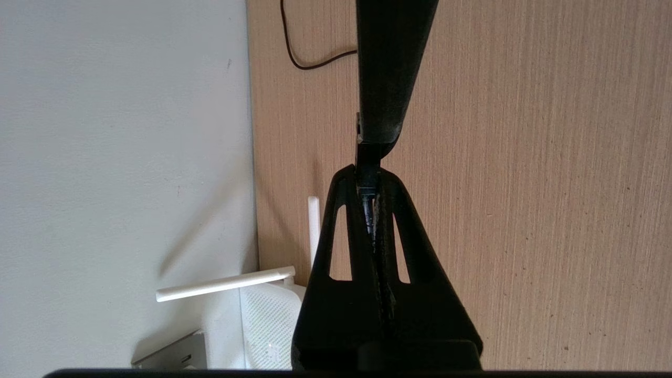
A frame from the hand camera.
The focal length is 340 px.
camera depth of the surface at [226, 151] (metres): 0.472
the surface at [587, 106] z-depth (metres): 0.271
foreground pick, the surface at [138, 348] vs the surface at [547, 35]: surface at [547, 35]
